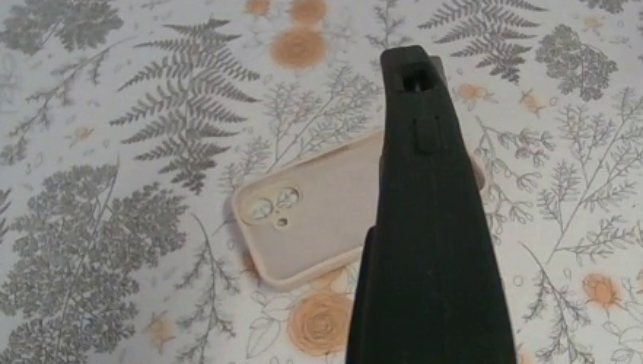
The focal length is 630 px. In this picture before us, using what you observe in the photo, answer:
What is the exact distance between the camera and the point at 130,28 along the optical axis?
0.506 metres

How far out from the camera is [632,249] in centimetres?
36.1

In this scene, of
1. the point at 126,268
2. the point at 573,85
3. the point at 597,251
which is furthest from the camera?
the point at 573,85

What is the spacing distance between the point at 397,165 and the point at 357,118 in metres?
0.349

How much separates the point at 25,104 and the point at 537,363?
38.4 cm

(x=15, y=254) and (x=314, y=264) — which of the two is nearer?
(x=314, y=264)

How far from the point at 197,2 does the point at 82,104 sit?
120mm

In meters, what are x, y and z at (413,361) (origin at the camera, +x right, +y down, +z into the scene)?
(0.010, 0.019, 0.064)

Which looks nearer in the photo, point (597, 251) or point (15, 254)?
point (597, 251)

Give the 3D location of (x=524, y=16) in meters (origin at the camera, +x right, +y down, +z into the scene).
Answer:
(0.157, -0.128, 0.474)

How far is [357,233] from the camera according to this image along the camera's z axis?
1.274ft

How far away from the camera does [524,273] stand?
0.361m

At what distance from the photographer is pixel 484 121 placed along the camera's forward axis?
424mm

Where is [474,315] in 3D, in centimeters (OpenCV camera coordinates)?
(1.7, 1.4, 6.6)

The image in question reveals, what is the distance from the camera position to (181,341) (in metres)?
0.365

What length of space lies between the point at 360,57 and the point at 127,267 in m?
0.214

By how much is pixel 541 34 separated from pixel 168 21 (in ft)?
0.933

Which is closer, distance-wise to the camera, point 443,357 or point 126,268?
point 443,357

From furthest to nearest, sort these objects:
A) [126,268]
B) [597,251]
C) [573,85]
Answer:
1. [573,85]
2. [126,268]
3. [597,251]

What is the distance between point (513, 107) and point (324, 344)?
209 millimetres

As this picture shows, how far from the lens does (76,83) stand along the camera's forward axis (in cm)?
48.0

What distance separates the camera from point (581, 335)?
1.104 feet

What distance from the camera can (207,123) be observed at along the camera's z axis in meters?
0.448
